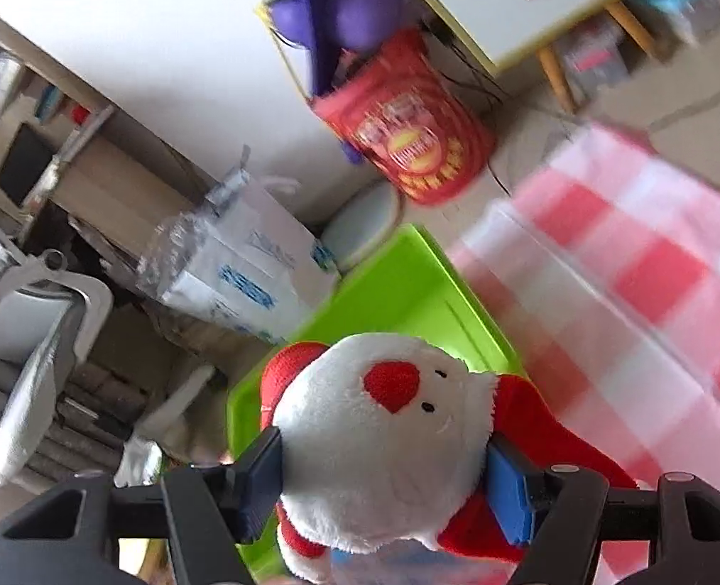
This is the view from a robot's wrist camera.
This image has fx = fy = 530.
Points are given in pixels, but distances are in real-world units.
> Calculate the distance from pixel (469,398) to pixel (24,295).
It's about 125.5cm.
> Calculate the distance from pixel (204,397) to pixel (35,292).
It's about 59.8cm.
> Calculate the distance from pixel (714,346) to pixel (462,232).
It's about 79.4cm.
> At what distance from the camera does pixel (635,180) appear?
37.3cm.
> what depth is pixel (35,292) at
Approximately 107.7cm.
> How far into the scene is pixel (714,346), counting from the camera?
Approximately 25.6cm.
